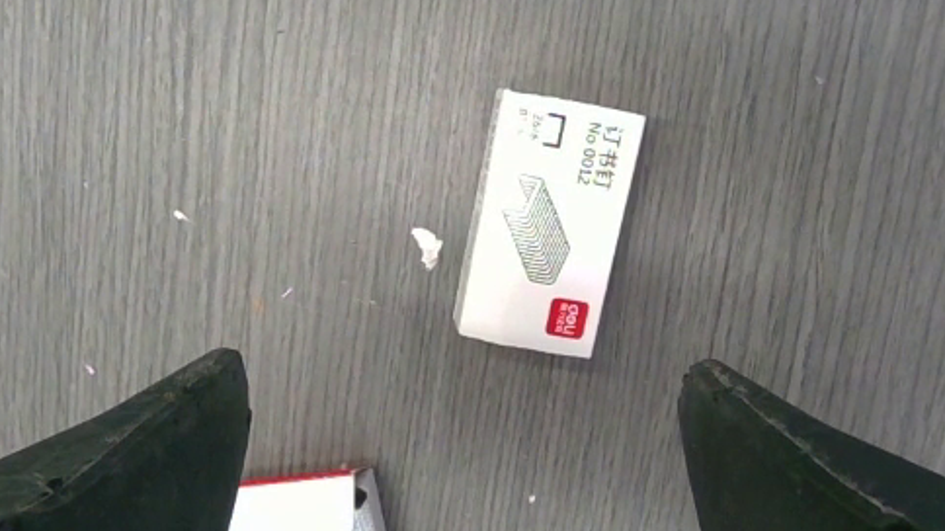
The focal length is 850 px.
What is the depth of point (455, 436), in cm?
21.0
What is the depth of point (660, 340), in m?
0.20
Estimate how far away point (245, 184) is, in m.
0.21
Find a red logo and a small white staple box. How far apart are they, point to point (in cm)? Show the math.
Red logo: pixel (565, 323), depth ≈ 18.4 cm
Small white staple box: pixel (559, 163), depth ≈ 17.7 cm
Gap in the image plane ≈ 3.4 cm
Depth gap = 18.4 - 17.7 = 0.7 cm
Total distance = √(gap in the image plane² + depth gap²) = √(3.4² + 0.7²) = 3.5 cm
